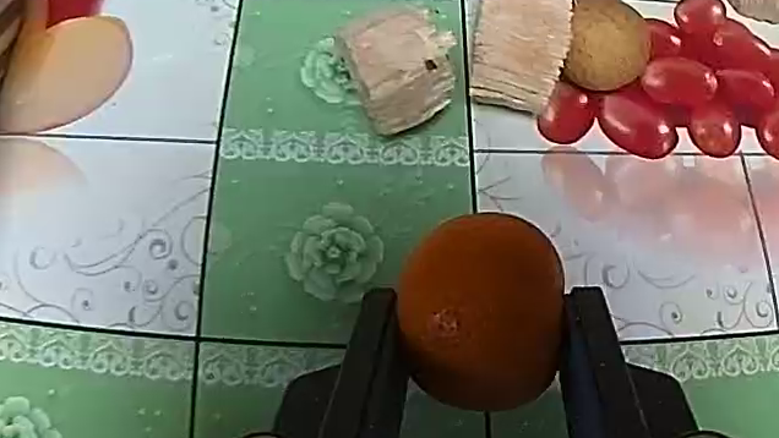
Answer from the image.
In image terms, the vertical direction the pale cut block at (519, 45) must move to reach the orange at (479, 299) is down.
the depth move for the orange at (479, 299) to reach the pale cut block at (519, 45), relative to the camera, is farther
